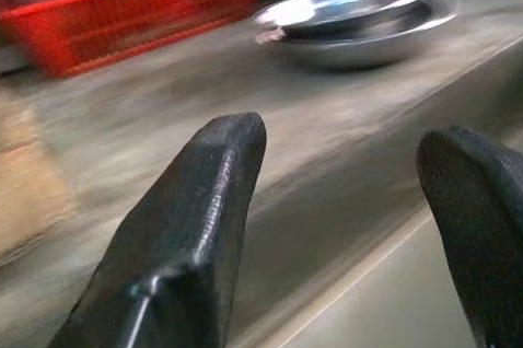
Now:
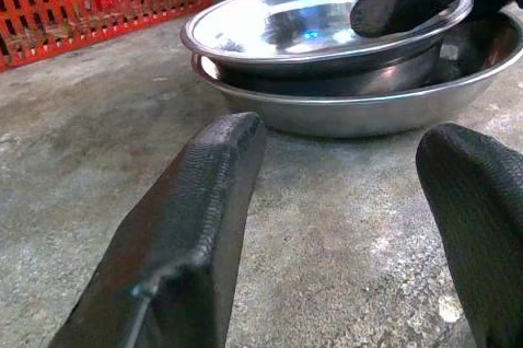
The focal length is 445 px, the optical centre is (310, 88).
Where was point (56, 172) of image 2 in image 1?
[173, 102]
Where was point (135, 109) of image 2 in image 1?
[210, 74]
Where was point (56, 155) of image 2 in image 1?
[171, 96]
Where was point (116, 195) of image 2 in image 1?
[209, 107]
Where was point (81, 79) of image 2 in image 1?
[172, 62]
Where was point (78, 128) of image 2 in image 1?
[179, 85]
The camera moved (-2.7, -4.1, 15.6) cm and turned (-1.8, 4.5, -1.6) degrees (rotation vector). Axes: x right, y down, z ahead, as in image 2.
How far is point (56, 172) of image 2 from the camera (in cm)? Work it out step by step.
Same point in image 1: (173, 102)
Lens distortion: small
Without the rotation = (173, 102) rotated by (1.8, -4.5, 1.6) degrees = (134, 84)
Disparity in y = 84 - 172 = -88 px
Pixels from centre = 84 - 88 = -4 px
Depth = (focal length · move down - pixels from centre · move ahead) / disparity = (445 · (-4.1) - (-4) · 15.6) / (-88) = (-1824.5 - (-62.4)) / (-88) = -1762.1 / (-88) = 20.0 cm
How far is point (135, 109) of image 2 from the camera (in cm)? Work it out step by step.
Same point in image 1: (210, 74)
Lens distortion: small
Without the rotation = (210, 74) rotated by (1.8, -4.5, 1.6) degrees = (173, 56)
Disparity in y = 56 - 109 = -53 px
Pixels from centre = 56 - 88 = -32 px
Depth = (focal length · move down - pixels from centre · move ahead) / disparity = (445 · (-4.1) - (-32) · 15.6) / (-53) = (-1824.5 - (-499.2)) / (-53) = -1325.3 / (-53) = 25.0 cm
